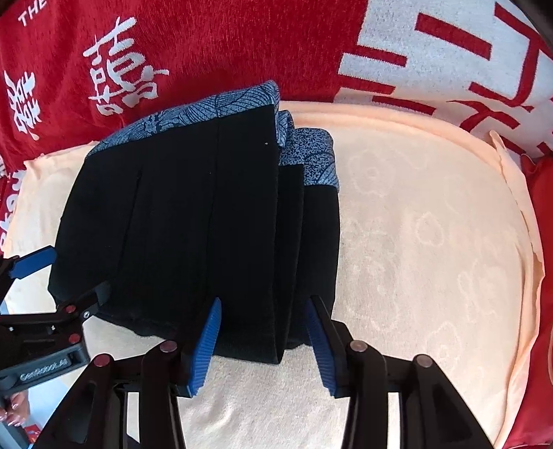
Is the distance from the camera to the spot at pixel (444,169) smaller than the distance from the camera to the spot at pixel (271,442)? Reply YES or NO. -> NO
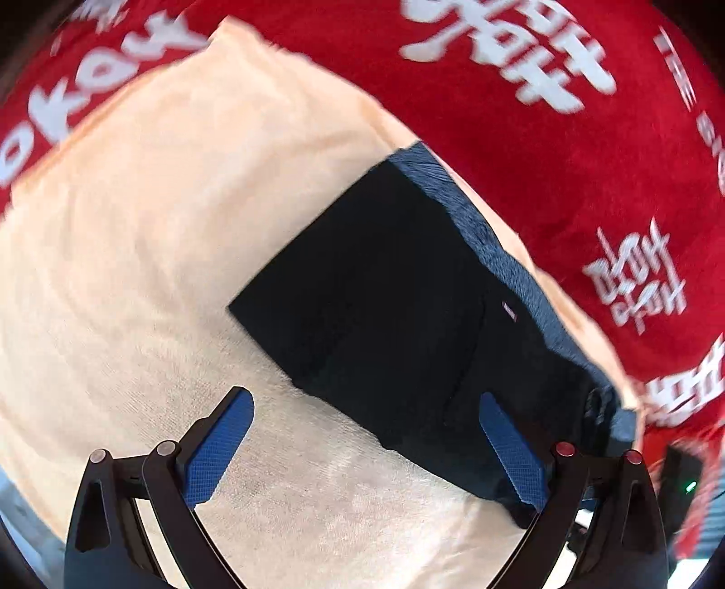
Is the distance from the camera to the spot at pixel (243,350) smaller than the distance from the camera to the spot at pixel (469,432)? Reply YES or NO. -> YES
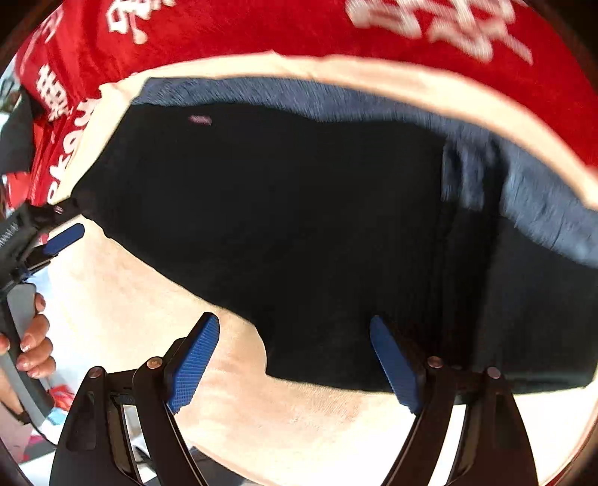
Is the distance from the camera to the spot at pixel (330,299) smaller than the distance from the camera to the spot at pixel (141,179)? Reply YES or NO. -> YES
